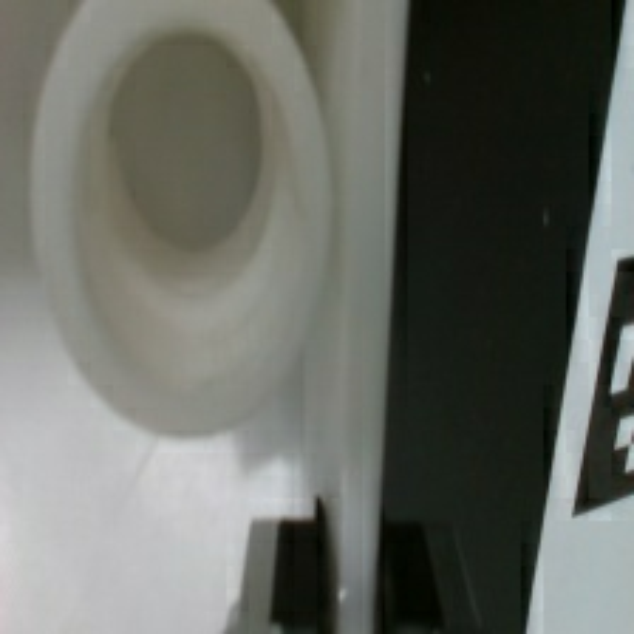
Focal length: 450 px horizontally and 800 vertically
Question: Looking at this photo, what's the depth of the point at (425,264)?
Answer: Roughly 0.10 metres

Question: what is distance of the point at (547,111) to the camera
Answer: Roughly 0.10 metres

Question: Which of the point at (573,578) and the point at (468,91) is at the greater distance from the camera?
Answer: The point at (573,578)

Question: If you measured straight from the point at (584,142) to the point at (573,578) with a ruler, what would you get?
Answer: Roughly 0.09 metres

